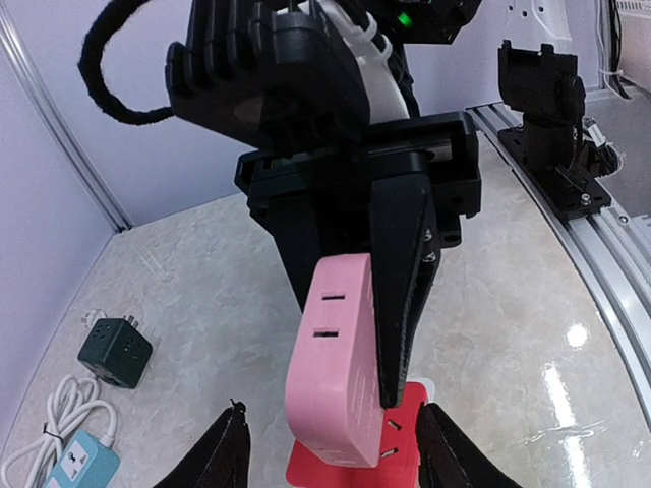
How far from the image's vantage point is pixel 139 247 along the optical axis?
561 mm

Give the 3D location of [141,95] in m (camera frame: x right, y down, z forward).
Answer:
(-0.327, -0.265, 0.541)

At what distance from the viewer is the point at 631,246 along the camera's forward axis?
25.0 cm

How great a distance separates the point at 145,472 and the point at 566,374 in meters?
0.352

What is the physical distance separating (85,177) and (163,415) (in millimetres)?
565

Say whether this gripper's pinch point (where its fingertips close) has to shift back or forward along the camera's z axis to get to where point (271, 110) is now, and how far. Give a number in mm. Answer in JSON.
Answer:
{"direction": "back", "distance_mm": 18}

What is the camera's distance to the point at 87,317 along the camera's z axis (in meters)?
0.399

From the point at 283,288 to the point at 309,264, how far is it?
255 mm

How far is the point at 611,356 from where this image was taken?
0.198 m

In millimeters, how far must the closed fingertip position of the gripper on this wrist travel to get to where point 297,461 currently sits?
72

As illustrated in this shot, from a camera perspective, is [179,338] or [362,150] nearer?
[362,150]

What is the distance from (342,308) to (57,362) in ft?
1.719

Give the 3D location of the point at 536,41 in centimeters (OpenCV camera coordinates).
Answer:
(19.7, -19.1, 26.0)

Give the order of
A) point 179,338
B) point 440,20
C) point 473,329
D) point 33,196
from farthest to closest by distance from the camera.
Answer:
point 33,196, point 179,338, point 473,329, point 440,20

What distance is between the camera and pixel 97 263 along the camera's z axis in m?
0.582

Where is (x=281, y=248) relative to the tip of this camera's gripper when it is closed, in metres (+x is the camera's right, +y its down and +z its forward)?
(-0.018, -0.049, 0.036)

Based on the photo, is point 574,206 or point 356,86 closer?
point 356,86

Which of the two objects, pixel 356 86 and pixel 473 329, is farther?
pixel 473 329

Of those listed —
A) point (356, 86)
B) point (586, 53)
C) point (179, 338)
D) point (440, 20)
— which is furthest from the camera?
point (586, 53)

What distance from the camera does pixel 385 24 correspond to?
0.566 feet

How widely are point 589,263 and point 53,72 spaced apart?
0.869 meters

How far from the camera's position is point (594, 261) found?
0.858 ft

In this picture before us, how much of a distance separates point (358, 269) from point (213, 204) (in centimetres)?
51.6

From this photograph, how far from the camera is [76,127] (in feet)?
1.886

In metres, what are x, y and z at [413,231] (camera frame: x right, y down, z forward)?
(0.027, -0.004, 0.111)

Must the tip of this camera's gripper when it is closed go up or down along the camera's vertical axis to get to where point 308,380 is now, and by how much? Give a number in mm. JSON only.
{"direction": "up", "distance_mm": 17}

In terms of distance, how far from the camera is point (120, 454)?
267mm
